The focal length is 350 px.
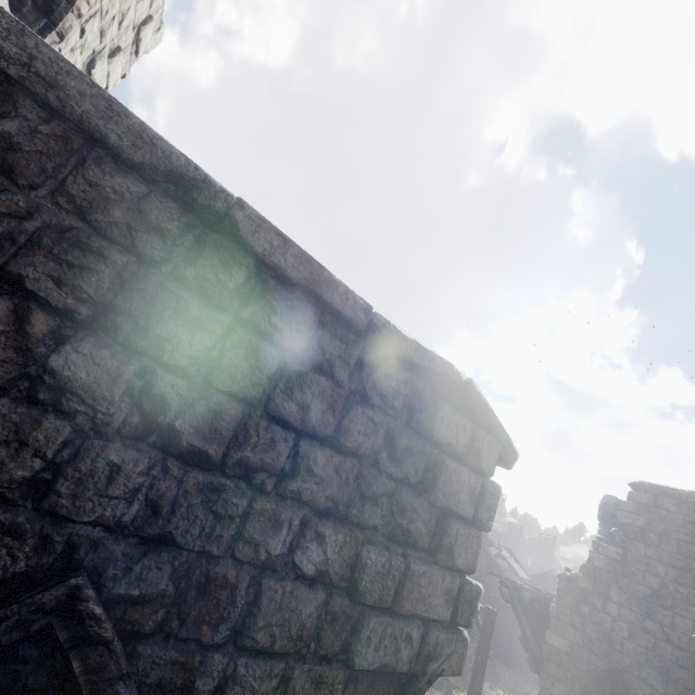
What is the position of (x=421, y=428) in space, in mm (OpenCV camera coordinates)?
(637, 693, 2975)

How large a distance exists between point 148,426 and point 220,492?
558mm

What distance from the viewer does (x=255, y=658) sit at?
2049 millimetres

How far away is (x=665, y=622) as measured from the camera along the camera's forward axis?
10414mm

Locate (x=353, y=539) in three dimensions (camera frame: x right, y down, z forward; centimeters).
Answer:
(4, 138, 250)

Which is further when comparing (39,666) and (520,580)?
(520,580)

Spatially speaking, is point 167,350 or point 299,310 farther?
point 299,310

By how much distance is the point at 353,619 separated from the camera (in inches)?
96.7

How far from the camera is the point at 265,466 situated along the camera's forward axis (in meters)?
2.16

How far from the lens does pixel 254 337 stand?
218 centimetres

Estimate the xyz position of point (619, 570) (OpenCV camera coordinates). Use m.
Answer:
(9.11, 7.48, 11.64)

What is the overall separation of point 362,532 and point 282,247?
2103 mm

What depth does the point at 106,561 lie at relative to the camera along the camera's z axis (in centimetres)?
168

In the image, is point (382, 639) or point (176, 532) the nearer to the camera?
point (176, 532)

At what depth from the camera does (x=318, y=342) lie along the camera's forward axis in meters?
2.44

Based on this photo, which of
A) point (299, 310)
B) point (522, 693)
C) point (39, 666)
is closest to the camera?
point (299, 310)

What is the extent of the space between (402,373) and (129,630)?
226 centimetres

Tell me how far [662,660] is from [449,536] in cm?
1319

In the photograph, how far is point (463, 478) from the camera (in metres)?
3.17

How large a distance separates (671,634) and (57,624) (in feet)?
51.3

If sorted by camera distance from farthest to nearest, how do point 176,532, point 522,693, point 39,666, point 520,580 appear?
point 520,580, point 522,693, point 39,666, point 176,532

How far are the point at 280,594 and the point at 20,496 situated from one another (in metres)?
1.49

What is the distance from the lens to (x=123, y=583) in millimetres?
1709
